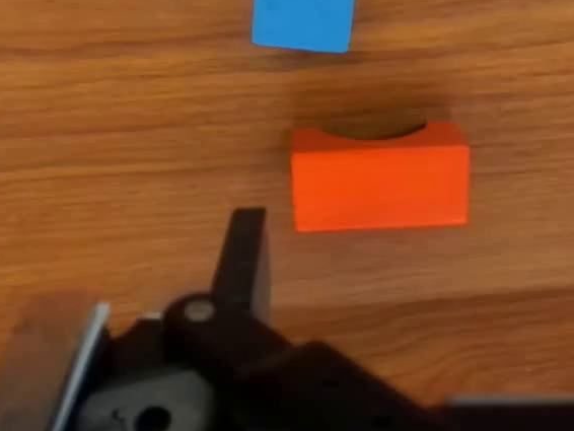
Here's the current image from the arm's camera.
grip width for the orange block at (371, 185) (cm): 3
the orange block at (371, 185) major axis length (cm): 6
